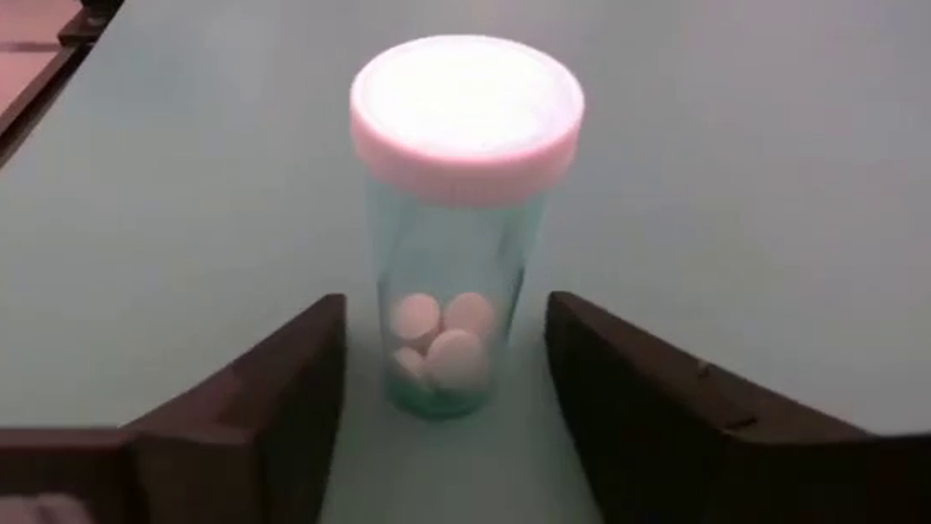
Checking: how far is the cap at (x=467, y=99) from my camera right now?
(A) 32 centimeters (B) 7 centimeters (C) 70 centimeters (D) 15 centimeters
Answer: B
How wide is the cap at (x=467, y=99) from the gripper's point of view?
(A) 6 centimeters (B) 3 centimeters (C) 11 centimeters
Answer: B
